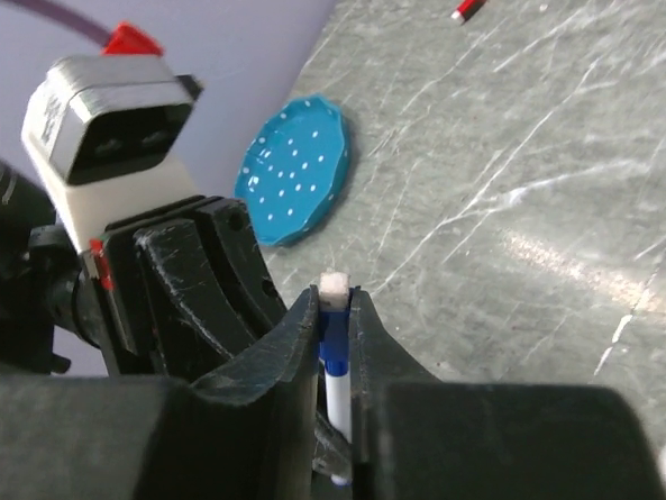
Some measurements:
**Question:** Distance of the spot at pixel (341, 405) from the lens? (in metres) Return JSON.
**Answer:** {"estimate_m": 0.168}

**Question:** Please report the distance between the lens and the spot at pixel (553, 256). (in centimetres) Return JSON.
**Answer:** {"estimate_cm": 31.3}

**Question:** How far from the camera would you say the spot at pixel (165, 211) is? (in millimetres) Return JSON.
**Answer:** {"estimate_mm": 186}

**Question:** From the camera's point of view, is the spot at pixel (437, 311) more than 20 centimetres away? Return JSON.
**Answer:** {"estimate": true}

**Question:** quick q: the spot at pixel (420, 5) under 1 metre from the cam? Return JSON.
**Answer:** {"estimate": true}

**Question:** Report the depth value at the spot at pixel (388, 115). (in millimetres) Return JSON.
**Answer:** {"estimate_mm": 476}

